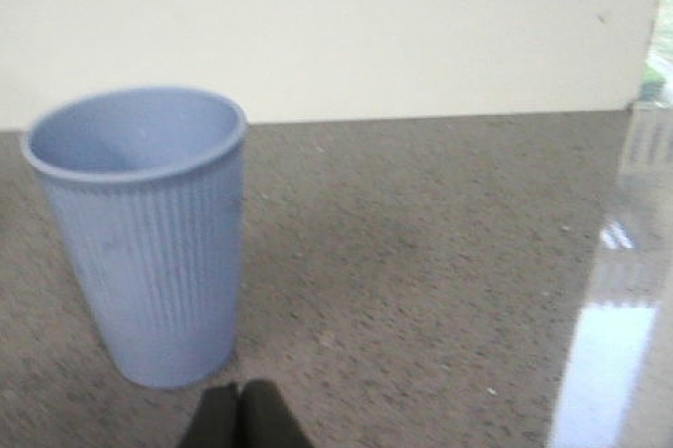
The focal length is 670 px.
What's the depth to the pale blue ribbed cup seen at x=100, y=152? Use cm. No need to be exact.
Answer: approximately 28 centimetres
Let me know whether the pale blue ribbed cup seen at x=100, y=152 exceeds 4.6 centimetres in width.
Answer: yes
